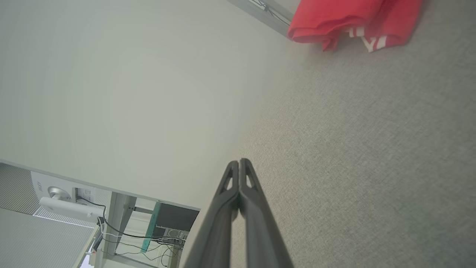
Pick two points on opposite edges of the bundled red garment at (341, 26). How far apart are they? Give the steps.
True size ~ 13.2 cm
Edge pixels: (290, 26), (413, 26)
Size in the image = 413 - 290 = 123 px
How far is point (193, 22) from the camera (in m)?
0.59
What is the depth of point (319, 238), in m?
0.17
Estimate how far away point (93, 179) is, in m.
0.89
